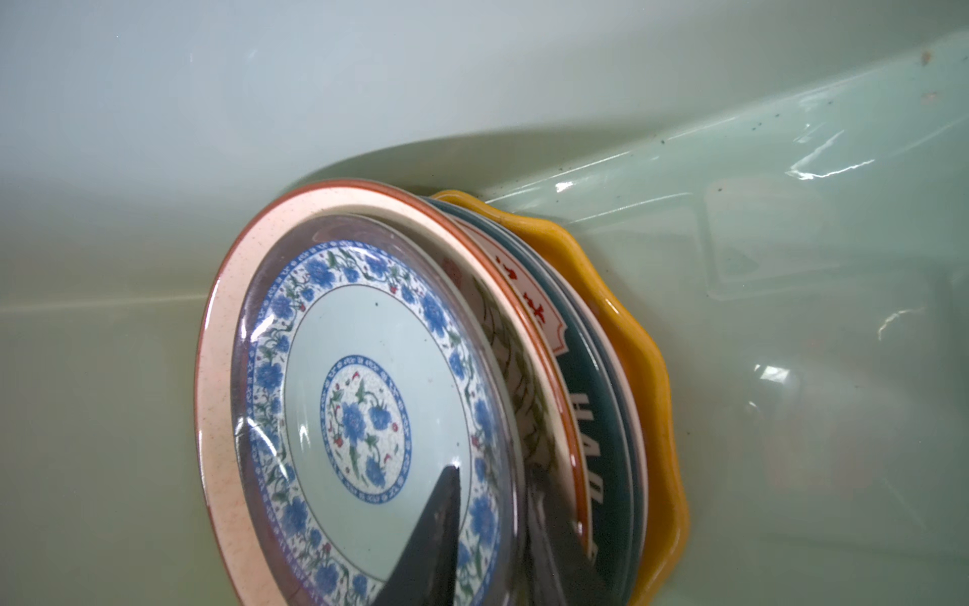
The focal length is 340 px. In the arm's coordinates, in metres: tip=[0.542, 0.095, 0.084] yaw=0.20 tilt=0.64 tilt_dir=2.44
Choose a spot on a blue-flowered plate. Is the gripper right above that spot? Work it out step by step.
Blue-flowered plate: at (367, 394)
Spot straight below the gripper: (491, 476)
Gap right in the image: about -0.056 m
Gap up in the image: about 0.013 m
Image right, in the arm's axes = (cos(yaw), sin(yaw)) = (cos(0.20), sin(0.20)) = (0.980, 0.199)
Image up, in the arm's axes = (-sin(yaw), cos(yaw)) = (-0.199, 0.980)
Move = gap right * image right + gap up * image up = -0.056 * (0.980, 0.199) + 0.013 * (-0.199, 0.980) = (-0.057, 0.002) m
Goal = tip + move = (0.542, 0.095) + (-0.057, 0.002) = (0.485, 0.097) m
Distance to move = sqrt((-0.057)^2 + 0.002^2) = 0.057 m
Lined up (within 0.02 m)? 0.057 >= 0.02, so no
